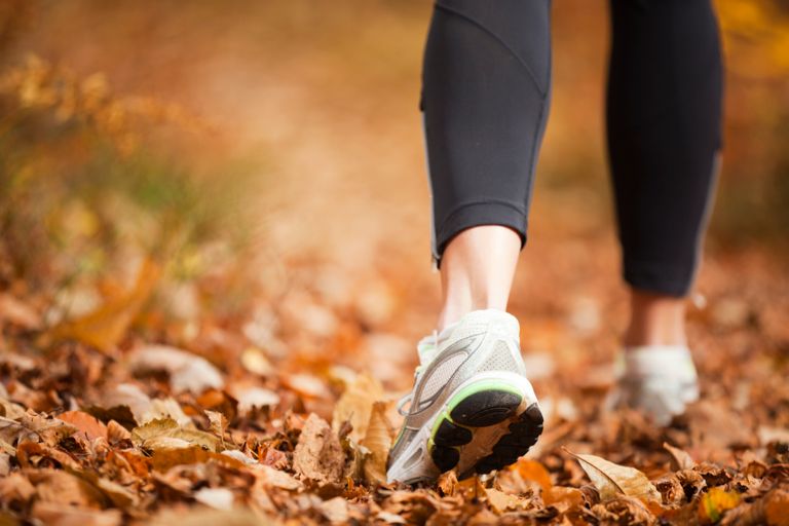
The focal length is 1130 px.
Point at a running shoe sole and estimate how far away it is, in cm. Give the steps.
Position in the image: (485, 426)
Edges: (430, 457), (534, 399)
Apparent size = √((534 - 430)² + (457 - 399)²) = 119 px
Physical size ≈ 9.7 cm
Depth = focal length · physical size / apparent size = 1130 · 9.7 / 119 = 92.1 cm
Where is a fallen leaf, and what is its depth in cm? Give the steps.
Position in the image: (109, 314)
Edges: (42, 343), (159, 274)
Apparent size = √((159 - 42)² + (343 - 274)²) = 136 px
Physical size ≈ 15.5 cm
Depth = focal length · physical size / apparent size = 1130 · 15.5 / 136 = 128.8 cm
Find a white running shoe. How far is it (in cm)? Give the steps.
Position in the image: (466, 402)
Edges: (427, 480), (510, 315)
Apparent size = √((510 - 427)² + (480 - 315)²) = 185 px
Physical size ≈ 15.1 cm
Depth = focal length · physical size / apparent size = 1130 · 15.1 / 185 = 92.2 cm
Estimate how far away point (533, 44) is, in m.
1.022
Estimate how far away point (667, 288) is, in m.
1.299
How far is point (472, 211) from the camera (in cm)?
96.7
